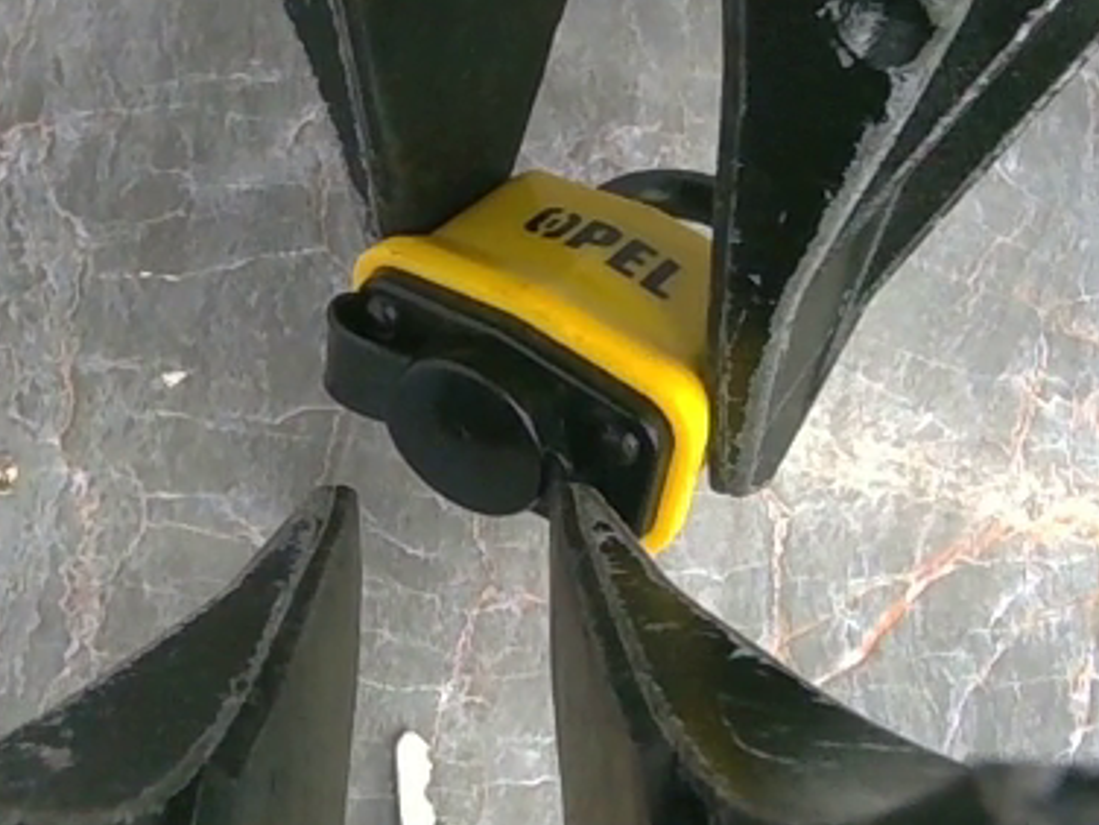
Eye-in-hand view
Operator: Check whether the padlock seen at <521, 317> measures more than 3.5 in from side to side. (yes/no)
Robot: No
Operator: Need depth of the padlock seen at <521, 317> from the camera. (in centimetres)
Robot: 14.8 cm
